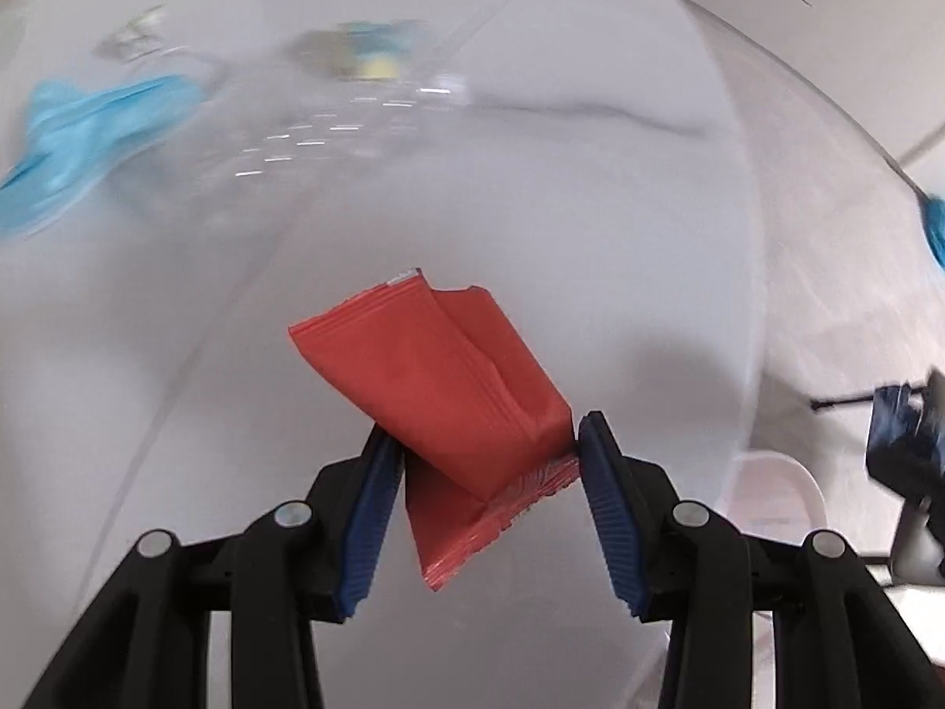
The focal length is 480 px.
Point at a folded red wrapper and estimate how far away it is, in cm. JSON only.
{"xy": [443, 389], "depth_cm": 10.1}
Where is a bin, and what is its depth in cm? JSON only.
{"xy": [776, 490], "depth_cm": 50.0}
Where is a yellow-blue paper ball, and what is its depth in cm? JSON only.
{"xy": [358, 49], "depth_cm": 24.3}
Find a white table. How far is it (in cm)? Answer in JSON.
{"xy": [111, 428], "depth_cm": 16.3}
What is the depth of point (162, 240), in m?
0.192
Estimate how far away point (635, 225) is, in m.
0.232
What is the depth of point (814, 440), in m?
1.035
